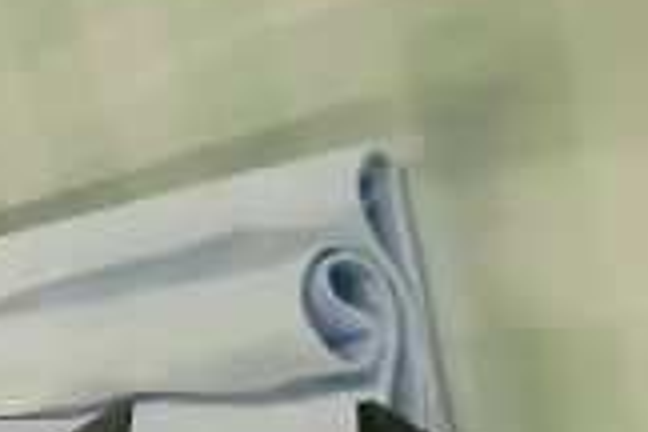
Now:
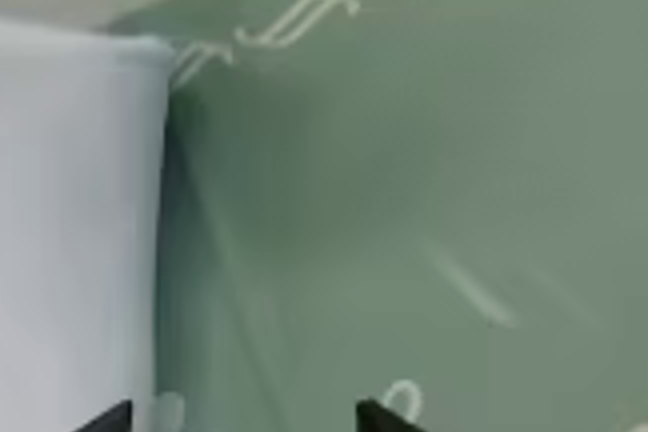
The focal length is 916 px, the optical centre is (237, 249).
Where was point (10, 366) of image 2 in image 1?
out of view
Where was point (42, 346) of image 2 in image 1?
out of view
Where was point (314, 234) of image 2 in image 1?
out of view
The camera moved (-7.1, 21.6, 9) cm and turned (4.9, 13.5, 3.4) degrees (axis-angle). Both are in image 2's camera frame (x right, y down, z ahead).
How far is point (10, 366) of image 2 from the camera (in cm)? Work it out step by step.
In image 1: out of view, so can't triangulate
Depth by eye ≈ 27.8 cm
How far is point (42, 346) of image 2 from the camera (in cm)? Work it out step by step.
In image 1: out of view, so can't triangulate
Depth by eye ≈ 27.2 cm
